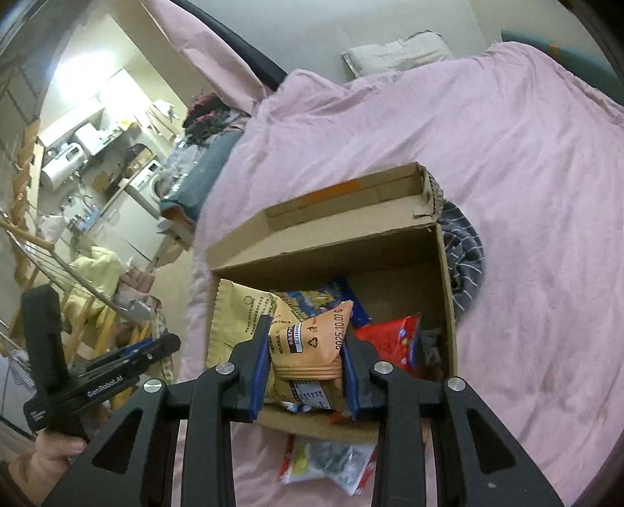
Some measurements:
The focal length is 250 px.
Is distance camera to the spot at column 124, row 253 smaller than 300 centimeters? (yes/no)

Yes

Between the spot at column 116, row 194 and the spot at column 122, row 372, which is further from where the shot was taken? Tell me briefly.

It would be the spot at column 116, row 194.

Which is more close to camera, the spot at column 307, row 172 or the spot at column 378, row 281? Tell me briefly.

the spot at column 378, row 281

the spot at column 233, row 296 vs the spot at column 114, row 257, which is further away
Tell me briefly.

It's the spot at column 114, row 257.

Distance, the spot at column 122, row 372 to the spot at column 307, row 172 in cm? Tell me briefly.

Straight line: 57.6 centimeters.

